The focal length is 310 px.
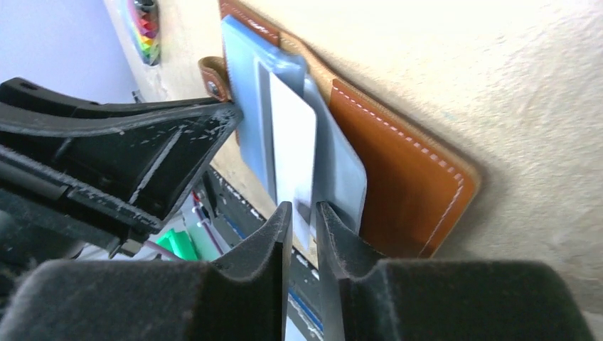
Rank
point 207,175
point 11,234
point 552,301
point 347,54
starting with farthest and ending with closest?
1. point 207,175
2. point 11,234
3. point 347,54
4. point 552,301

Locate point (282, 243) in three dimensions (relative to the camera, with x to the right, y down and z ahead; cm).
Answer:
(-0.7, 2.0, 9.3)

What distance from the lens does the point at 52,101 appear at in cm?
16.6

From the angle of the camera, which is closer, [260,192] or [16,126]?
[16,126]

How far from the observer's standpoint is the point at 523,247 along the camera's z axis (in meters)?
0.085

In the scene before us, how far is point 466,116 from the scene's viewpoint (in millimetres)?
83

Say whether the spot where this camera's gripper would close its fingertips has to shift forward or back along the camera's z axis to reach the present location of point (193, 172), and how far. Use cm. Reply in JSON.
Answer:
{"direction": "forward", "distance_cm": 3.4}

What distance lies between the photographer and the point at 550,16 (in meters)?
0.061

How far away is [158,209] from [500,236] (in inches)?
6.68

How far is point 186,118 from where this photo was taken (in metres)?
0.171

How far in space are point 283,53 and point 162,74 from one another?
0.959ft

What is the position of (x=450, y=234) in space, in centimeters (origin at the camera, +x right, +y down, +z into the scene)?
(4.9, 2.0, 10.5)

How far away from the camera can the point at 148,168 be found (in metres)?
0.173

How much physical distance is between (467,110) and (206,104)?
15.4cm

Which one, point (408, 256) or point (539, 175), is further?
point (408, 256)

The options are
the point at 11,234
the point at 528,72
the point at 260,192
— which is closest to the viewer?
the point at 528,72

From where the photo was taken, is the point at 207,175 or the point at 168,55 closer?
the point at 168,55

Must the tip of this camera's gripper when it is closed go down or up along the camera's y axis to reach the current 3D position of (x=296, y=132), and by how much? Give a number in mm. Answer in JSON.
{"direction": "up", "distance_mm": 34}

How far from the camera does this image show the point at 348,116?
0.113 m

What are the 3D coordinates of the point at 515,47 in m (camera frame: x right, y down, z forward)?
(0.046, -0.028, 0.067)

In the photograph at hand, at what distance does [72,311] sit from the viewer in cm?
3.1

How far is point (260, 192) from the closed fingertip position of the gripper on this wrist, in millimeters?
108

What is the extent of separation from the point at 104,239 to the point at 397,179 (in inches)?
6.08

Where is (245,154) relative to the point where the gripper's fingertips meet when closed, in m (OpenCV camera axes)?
(-0.040, -0.029, 0.058)

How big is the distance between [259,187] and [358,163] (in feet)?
0.486

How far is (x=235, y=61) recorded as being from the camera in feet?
0.527

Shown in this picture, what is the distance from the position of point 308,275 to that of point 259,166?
3.66 inches
